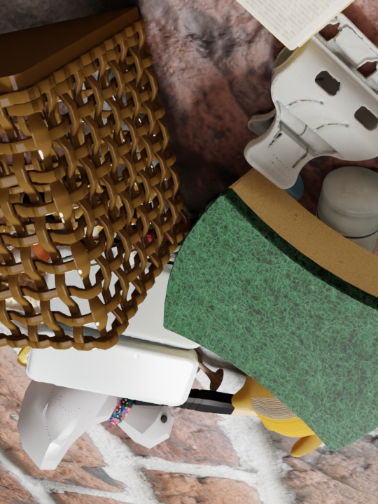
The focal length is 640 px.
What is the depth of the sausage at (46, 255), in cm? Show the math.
Endpoints: (33, 253), (153, 239)
Actual size: about 14.9 cm
Apparent size = sqrt((153 - 33)^2 + (253 - 239)^2) = 121 px
Distance = focal length * actual size / apparent size = 640 * 14.9 / 121 = 78.8 cm
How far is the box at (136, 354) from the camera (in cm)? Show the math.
Endpoints: (26, 360), (198, 360)
Actual size: about 20.8 cm
Apparent size = 198 - 26 = 172 px
Distance = focal length * actual size / apparent size = 640 * 20.8 / 172 = 77.4 cm
